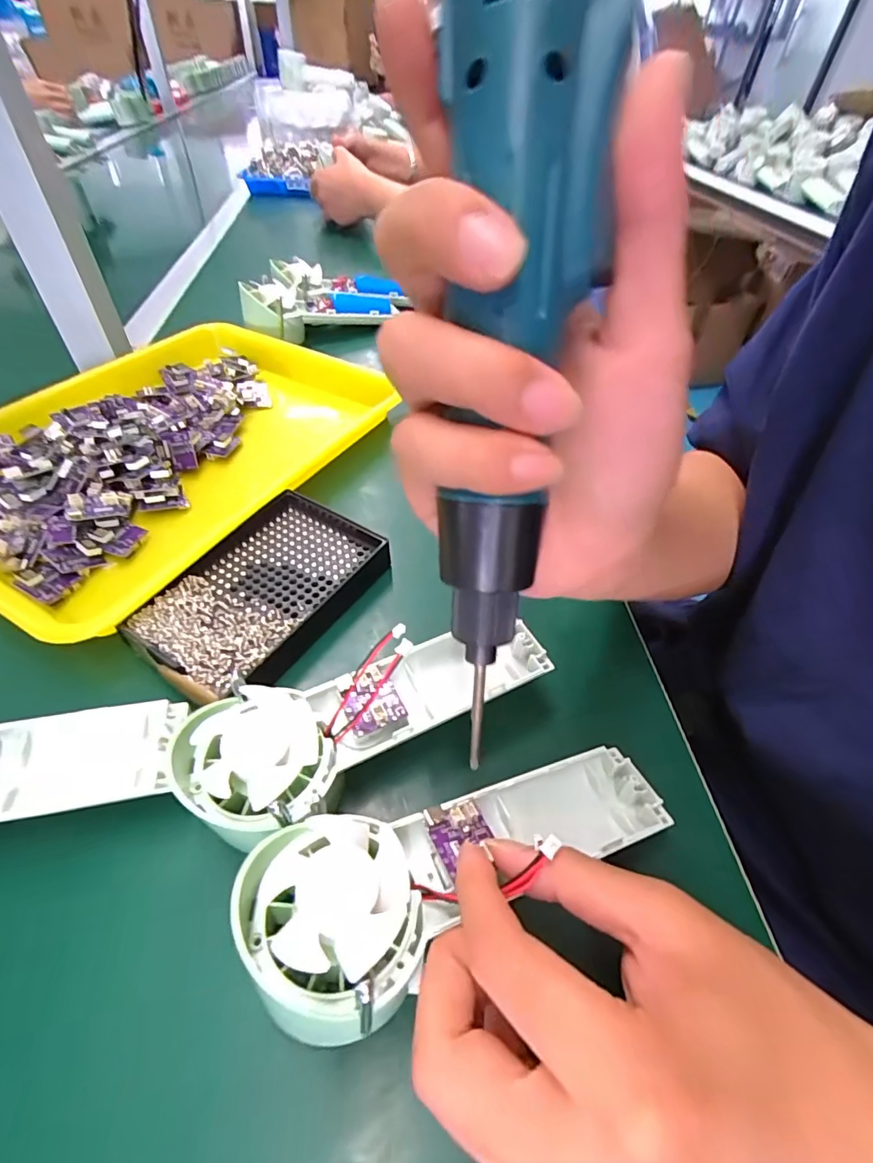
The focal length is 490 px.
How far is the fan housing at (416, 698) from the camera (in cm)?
23.4
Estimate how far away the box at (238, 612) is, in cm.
29.7
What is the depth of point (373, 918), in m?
0.18
